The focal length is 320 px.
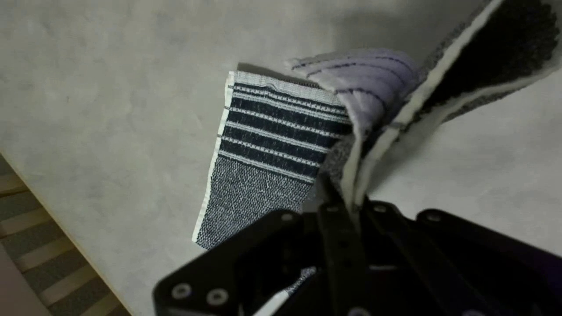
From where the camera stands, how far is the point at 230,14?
0.407 meters

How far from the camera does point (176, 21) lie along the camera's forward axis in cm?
42.3

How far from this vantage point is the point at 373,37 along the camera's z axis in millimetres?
371

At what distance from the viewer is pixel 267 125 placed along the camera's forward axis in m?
0.396

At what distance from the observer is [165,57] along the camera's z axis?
1.418 ft

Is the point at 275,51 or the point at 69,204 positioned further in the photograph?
the point at 69,204

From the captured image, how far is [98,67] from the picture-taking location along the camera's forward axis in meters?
0.456

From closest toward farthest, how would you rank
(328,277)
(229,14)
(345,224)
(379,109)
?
(328,277)
(345,224)
(379,109)
(229,14)

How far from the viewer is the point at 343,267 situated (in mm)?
87

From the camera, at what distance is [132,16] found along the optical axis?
0.436 meters

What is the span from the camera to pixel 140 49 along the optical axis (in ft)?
1.440

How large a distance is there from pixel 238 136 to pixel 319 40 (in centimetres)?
15.2

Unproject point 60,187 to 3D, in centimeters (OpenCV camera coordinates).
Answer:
(-33.9, 4.2, 49.4)

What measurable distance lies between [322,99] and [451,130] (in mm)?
147

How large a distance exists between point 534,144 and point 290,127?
26.2 cm

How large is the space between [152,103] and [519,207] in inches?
18.25

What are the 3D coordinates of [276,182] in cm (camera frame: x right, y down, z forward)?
(-0.7, 2.9, 40.0)

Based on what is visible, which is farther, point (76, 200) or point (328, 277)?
point (76, 200)

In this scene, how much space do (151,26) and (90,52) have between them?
103 millimetres

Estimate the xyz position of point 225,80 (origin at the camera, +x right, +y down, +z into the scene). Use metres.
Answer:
(-0.074, -0.103, 0.417)

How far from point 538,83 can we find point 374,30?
178 millimetres

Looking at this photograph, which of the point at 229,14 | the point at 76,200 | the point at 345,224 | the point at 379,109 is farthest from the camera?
the point at 76,200

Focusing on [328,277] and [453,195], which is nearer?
[328,277]
